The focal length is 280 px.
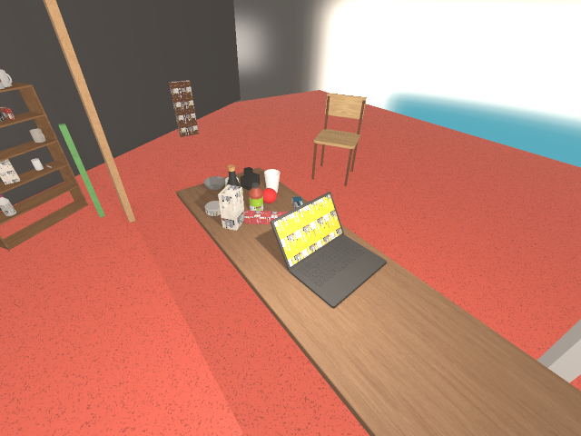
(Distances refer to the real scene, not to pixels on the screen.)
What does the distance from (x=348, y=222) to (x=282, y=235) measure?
65.94 inches

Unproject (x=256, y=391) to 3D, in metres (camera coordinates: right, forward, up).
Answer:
(-0.171, 1.423, -0.873)

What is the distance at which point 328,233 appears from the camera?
1.15m

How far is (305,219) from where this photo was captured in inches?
42.48

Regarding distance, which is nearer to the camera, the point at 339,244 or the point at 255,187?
the point at 339,244

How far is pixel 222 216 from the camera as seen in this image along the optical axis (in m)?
1.20

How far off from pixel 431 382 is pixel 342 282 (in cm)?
37.4

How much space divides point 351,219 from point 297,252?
1.69 m

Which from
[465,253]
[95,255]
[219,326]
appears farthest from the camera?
[465,253]

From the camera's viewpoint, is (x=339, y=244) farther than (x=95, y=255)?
No

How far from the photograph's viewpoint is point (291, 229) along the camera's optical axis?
40.90 inches

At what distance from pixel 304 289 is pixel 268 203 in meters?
0.53

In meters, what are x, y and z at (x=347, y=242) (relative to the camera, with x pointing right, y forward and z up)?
(0.232, 1.161, -0.099)

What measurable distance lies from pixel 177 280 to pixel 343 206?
1.65 m

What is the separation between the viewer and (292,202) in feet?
4.54

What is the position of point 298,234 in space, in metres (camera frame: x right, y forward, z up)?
(0.029, 1.055, -0.063)

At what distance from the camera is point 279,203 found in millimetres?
1406

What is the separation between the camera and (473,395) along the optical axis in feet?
2.35

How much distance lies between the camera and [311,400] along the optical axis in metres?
1.40

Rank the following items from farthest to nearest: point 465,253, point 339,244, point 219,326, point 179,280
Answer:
point 465,253 > point 179,280 > point 219,326 > point 339,244

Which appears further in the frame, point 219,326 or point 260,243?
point 219,326

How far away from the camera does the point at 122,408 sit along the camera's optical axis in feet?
4.42

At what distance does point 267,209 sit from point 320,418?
1.02m
